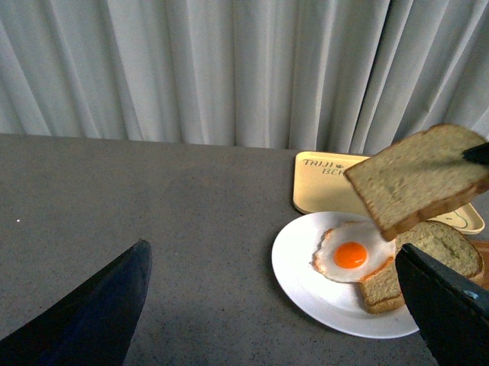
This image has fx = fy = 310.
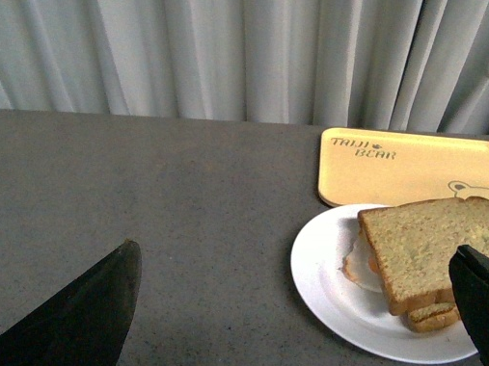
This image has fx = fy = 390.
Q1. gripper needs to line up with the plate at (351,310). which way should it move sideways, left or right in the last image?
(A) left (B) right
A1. (B)

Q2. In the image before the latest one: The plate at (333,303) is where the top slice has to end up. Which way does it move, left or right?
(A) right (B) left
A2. (B)

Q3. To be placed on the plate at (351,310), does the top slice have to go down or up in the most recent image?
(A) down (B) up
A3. (A)

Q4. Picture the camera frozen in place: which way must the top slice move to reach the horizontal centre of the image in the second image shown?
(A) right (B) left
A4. (B)

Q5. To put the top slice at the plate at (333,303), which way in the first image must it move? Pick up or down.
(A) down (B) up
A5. (A)

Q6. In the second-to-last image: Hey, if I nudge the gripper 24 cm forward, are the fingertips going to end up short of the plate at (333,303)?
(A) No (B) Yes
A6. (A)

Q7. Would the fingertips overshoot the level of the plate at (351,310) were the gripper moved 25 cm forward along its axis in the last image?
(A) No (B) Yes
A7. (B)

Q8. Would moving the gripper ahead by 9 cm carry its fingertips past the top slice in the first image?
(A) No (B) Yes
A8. (A)

